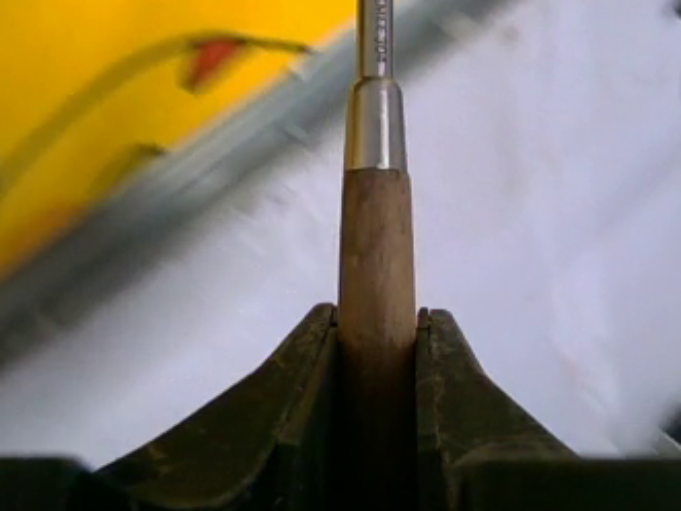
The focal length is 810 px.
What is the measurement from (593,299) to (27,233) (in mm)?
325

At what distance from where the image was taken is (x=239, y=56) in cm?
22.0

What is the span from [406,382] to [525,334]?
314 millimetres

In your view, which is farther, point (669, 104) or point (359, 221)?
point (669, 104)

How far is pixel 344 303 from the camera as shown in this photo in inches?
4.85

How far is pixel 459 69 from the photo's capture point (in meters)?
0.275

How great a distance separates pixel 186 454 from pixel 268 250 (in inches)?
7.29

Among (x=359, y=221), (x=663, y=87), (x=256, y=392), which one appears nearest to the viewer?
(x=256, y=392)

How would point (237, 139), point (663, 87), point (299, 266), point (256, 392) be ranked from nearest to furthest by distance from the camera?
point (256, 392) < point (237, 139) < point (299, 266) < point (663, 87)

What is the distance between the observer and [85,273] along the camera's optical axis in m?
0.230

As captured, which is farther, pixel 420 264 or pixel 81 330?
pixel 420 264

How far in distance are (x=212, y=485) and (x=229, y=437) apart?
1.6 centimetres

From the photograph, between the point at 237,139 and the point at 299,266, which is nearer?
the point at 237,139

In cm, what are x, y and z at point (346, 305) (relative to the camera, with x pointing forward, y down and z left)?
(12.3, 0.8, -0.1)

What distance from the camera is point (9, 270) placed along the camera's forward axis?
21.6cm

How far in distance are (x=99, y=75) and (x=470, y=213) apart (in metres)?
0.170

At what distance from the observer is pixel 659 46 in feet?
1.139

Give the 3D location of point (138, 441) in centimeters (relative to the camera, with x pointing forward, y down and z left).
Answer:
(28.0, 6.2, 6.7)

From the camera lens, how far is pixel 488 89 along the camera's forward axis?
0.291 m

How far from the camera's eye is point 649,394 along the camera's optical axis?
60.4 centimetres

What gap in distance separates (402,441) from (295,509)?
0.033 metres

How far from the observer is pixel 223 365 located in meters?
0.284

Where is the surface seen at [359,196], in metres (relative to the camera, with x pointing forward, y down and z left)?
(0.125, -0.009, -0.003)
